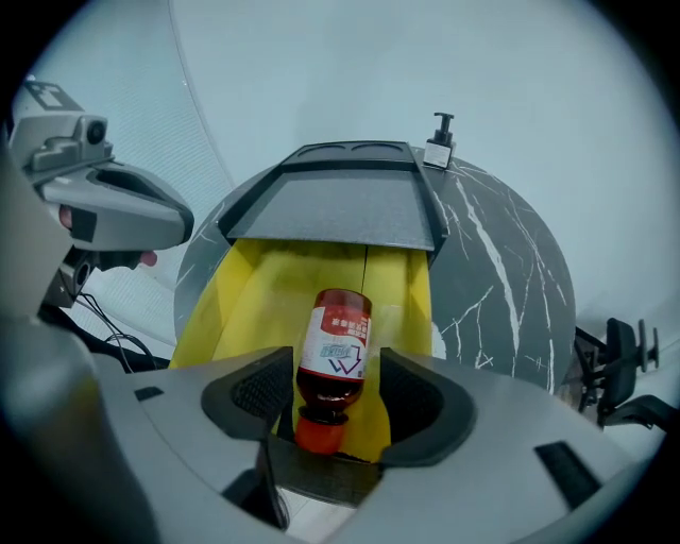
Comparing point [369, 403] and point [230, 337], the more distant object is point [230, 337].
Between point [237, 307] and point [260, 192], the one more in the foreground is point [237, 307].
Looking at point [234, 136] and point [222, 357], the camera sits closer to point [222, 357].
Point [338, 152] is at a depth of 0.22 m.
